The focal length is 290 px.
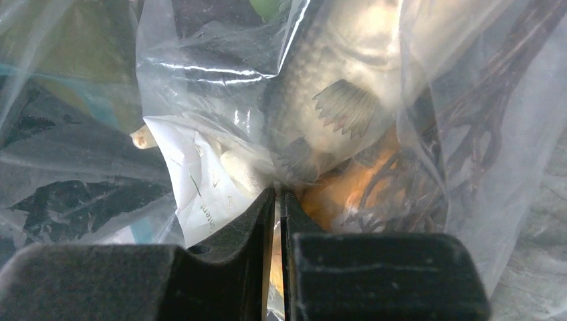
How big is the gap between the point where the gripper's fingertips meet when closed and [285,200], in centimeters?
2.6

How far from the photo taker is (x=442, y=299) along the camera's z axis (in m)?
0.030

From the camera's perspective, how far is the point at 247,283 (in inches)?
2.47

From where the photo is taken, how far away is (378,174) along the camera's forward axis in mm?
130

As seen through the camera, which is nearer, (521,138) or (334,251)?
(334,251)

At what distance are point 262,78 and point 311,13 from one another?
0.032 meters

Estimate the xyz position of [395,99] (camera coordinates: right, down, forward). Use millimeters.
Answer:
(43, -24, 118)

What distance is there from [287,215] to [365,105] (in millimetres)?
56

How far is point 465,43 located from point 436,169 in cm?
5.0

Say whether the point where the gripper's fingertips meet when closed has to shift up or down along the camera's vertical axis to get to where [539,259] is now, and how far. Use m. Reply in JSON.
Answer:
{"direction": "down", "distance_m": 0.021}

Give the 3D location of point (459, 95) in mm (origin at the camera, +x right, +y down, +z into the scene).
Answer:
(62, -23, 105)

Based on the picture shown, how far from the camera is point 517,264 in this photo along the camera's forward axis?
0.393 ft

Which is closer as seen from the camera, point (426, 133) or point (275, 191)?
point (426, 133)

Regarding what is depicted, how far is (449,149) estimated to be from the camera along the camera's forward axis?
0.380 feet

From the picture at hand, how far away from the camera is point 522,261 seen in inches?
4.64

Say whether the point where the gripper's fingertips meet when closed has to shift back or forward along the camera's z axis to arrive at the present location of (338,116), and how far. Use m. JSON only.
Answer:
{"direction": "back", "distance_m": 0.025}

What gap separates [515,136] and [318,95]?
0.241 feet

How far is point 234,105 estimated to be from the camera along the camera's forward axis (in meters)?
0.131

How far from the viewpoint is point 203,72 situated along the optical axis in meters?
0.132

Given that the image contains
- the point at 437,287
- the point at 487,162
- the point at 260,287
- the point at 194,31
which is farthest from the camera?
the point at 194,31

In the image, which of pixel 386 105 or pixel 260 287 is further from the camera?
pixel 386 105

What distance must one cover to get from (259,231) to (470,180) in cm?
8.6

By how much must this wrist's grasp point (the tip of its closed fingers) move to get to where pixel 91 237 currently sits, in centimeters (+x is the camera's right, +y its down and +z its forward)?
(-11.6, 3.0, 2.8)

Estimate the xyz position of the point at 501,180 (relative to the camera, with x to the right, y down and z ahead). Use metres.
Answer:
(0.081, 0.008, 0.109)

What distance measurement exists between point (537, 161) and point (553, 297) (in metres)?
0.060

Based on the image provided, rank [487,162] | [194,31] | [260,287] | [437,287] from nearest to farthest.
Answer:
[437,287] → [260,287] → [487,162] → [194,31]

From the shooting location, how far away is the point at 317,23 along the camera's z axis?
0.112 m
